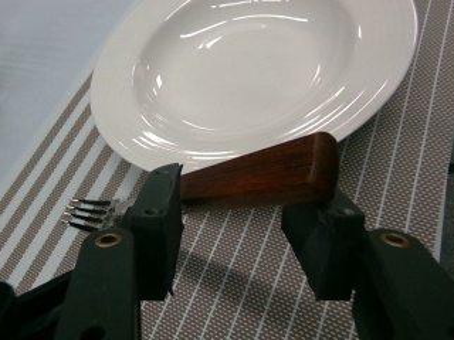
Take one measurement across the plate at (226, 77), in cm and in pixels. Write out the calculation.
Physical size ≈ 19.7 cm
Edge pixels: (91, 86), (397, 86)
Size in pixels = 397 - 91 = 306 px
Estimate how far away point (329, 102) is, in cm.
16.9
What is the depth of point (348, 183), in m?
0.173
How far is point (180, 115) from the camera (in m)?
0.221
